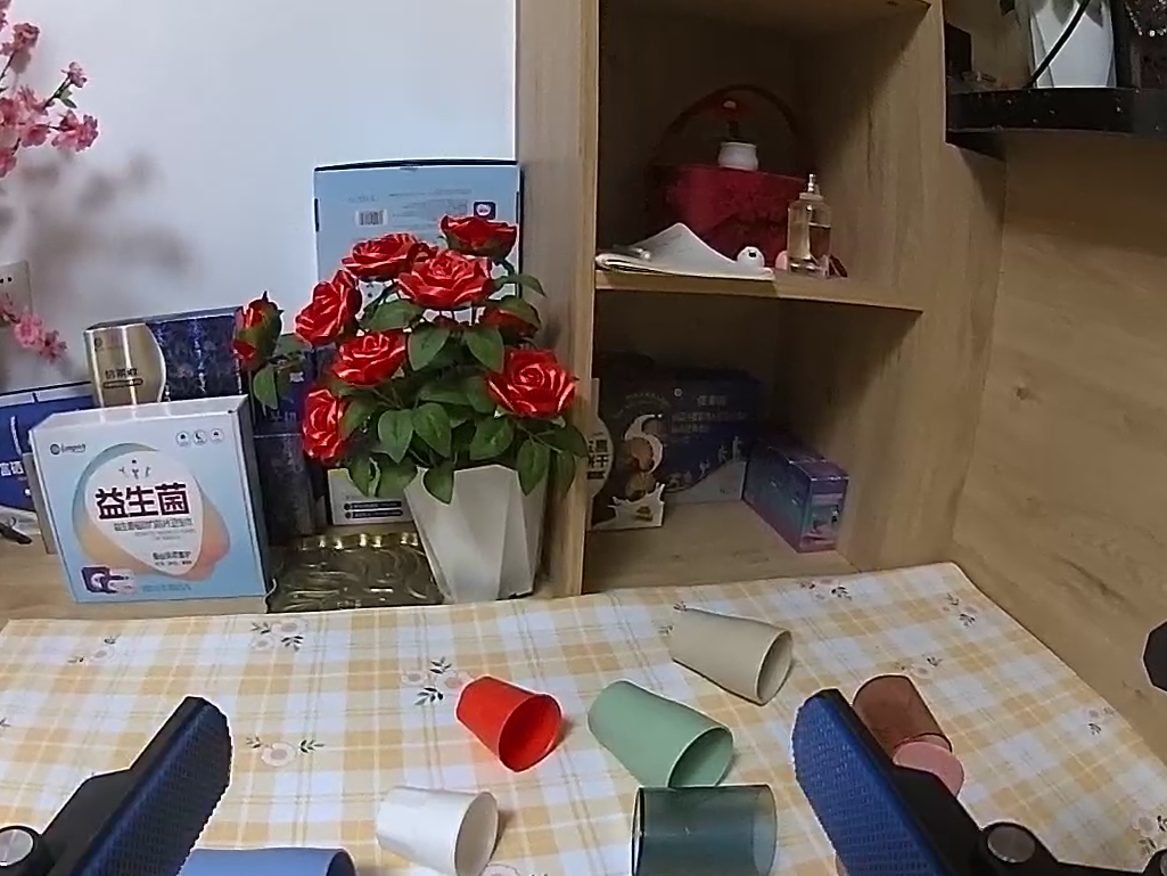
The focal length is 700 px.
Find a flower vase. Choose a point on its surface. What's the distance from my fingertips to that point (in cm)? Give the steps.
Where the fingertips would meet: at (506, 680), depth ≈ 13.1 cm
Flower vase: at (484, 539), depth ≈ 72.8 cm
Ahead = object depth - fingertip depth = 72.8 - 13.1 = 59.7 cm
Right of the fingertips ≈ -2.4 cm
Down from the fingertips ≈ 0.9 cm
Straight-line distance = sqrt(ahead^2 + right^2 + down^2) = sqrt(59.7^2 + (-2.4)^2 + 0.9^2) = 59.8 cm
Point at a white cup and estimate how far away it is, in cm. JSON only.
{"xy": [433, 827], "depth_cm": 40.0}
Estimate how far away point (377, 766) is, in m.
0.519
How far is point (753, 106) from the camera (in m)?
0.818
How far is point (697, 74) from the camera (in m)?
0.829
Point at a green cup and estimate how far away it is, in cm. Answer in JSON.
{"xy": [667, 745], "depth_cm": 46.0}
